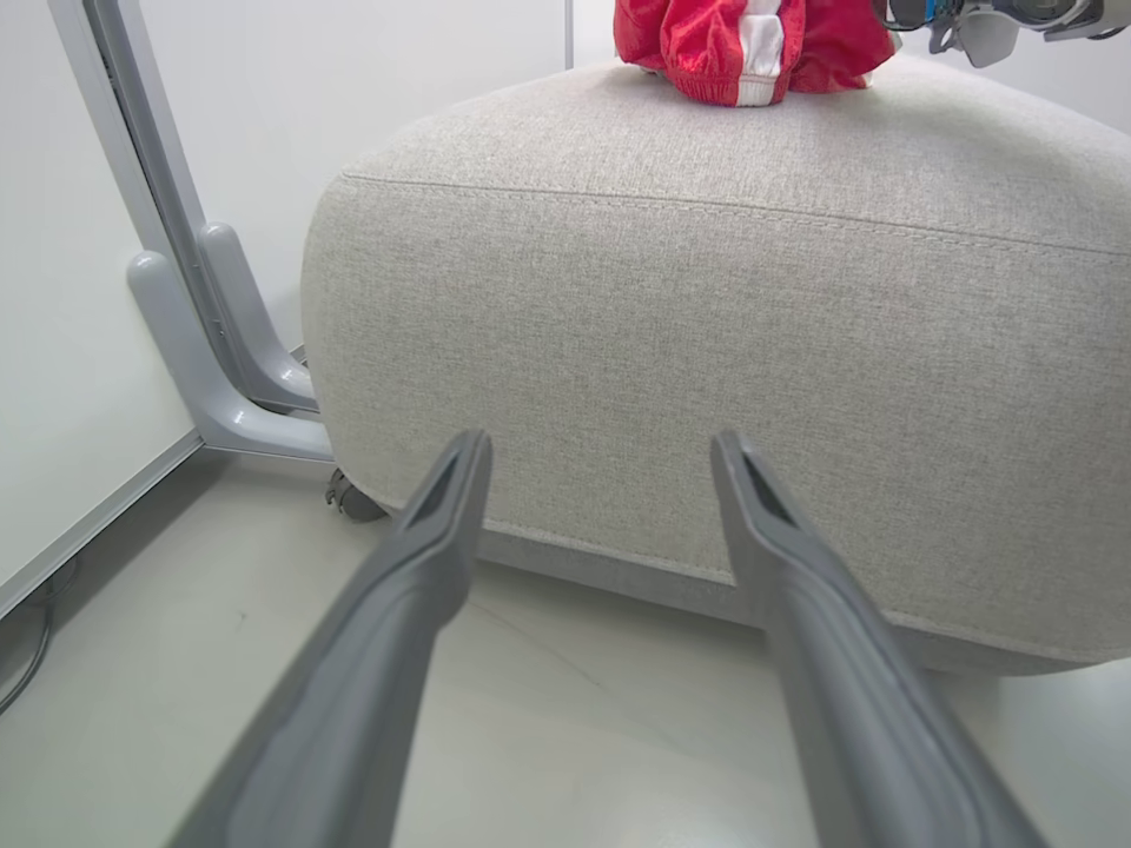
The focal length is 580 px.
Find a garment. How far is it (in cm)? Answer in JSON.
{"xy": [736, 51], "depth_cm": 29.7}
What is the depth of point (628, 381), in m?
0.296
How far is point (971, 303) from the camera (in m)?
0.243
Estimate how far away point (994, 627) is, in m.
0.312
